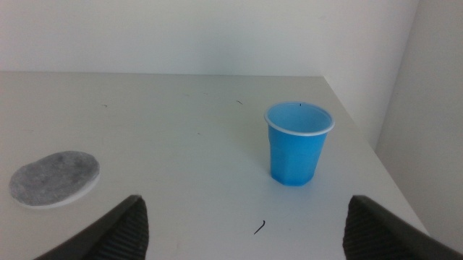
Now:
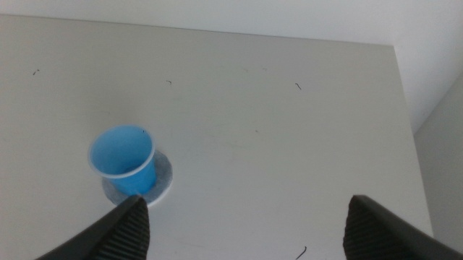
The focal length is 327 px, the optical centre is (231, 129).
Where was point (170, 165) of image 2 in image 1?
[97, 163]
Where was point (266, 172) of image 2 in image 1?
[211, 163]
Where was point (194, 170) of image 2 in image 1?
[127, 168]
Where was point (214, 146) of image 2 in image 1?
[152, 147]
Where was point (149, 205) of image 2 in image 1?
[66, 201]
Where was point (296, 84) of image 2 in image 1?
[238, 101]
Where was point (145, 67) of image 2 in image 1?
[79, 97]
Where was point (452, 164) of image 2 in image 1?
[408, 184]
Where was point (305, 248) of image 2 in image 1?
[264, 221]
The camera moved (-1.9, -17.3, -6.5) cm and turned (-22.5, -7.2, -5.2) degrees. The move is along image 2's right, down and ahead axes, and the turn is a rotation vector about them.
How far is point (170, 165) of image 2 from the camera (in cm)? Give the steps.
In image 1: (97, 163)
Lens distortion: small
With the camera's turn undone = (97, 163) rotated by (22.5, 7.2, 5.2) degrees = (142, 22)
Parallax in y = 22 - 165 = -143 px
Pixels from centre = 22 - 129 = -107 px
Depth = (focal length * move down - pixels from centre * move ahead) / parallax = (327 * (-17.3) - (-107) * (-6.5)) / (-143) = (-5657.1 - 695.5) / (-143) = -6352.6 / (-143) = 44.4 cm
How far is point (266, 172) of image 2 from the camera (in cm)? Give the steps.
In image 1: (211, 163)
Lens distortion: small
With the camera's turn undone = (211, 163) rotated by (22.5, 7.2, 5.2) degrees = (256, 32)
Parallax in y = 32 - 172 = -140 px
Pixels from centre = 32 - 129 = -97 px
Depth = (focal length * move down - pixels from centre * move ahead) / parallax = (327 * (-17.3) - (-97) * (-6.5)) / (-140) = (-5657.1 - 630.5) / (-140) = -6287.6 / (-140) = 44.9 cm
